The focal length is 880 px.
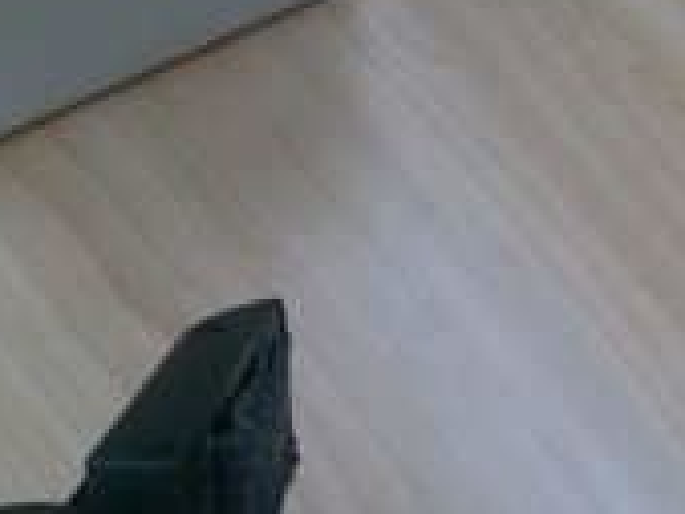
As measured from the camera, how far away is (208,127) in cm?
27.2

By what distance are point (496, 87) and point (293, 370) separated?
0.120 metres

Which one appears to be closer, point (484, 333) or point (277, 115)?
point (484, 333)

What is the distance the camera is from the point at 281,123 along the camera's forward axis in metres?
0.276

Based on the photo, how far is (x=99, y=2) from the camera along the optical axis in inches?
9.35

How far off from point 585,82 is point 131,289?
6.49 inches

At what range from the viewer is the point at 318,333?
0.249 m

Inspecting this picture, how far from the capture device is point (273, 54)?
286mm

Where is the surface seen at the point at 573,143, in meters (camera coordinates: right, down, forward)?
(0.077, -0.038, 0.288)

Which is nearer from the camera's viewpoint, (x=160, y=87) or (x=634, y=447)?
(x=634, y=447)

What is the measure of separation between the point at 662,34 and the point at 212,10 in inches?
6.32

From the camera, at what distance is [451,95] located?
0.289 meters

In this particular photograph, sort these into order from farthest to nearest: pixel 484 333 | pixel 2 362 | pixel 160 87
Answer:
1. pixel 160 87
2. pixel 484 333
3. pixel 2 362

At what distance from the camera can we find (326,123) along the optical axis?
0.278 m

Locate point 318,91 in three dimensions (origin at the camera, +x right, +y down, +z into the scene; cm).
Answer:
(-0.7, -5.2, 28.3)

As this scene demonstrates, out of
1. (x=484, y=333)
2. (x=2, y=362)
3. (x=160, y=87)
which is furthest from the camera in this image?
(x=160, y=87)

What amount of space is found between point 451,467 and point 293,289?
0.067 m

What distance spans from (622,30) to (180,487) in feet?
0.935

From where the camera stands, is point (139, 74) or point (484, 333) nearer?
point (484, 333)

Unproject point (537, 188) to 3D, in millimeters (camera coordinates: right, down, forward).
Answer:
(63, -22, 279)

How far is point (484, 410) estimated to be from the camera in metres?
0.245

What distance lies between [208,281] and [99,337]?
3.2 centimetres

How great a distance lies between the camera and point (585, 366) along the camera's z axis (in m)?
0.255
